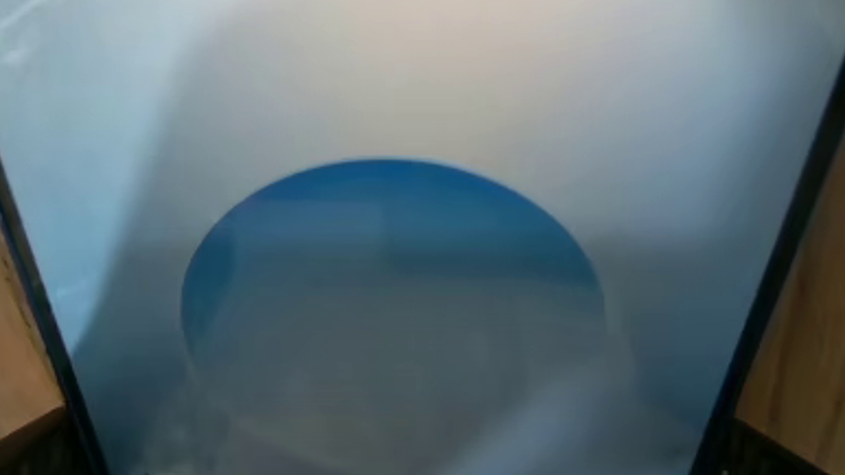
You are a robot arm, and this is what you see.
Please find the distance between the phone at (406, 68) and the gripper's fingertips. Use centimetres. 5.7cm
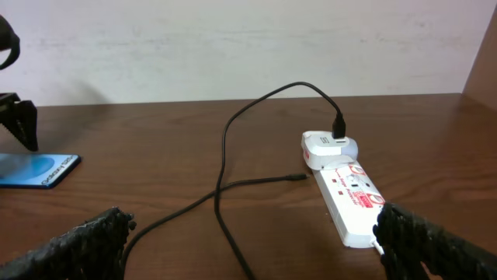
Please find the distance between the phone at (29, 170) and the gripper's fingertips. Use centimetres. 43.8cm
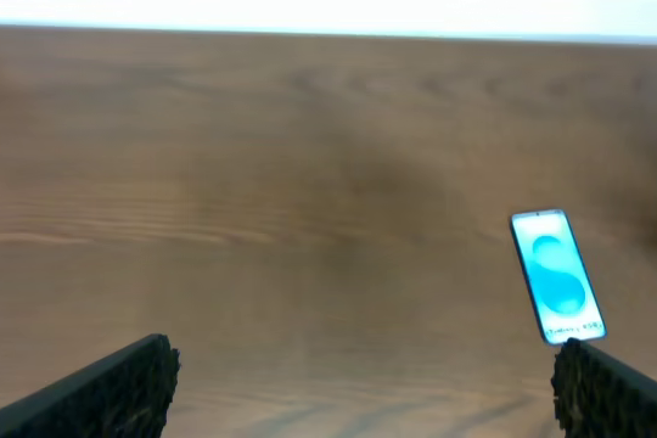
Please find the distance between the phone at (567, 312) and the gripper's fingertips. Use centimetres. 44.0cm
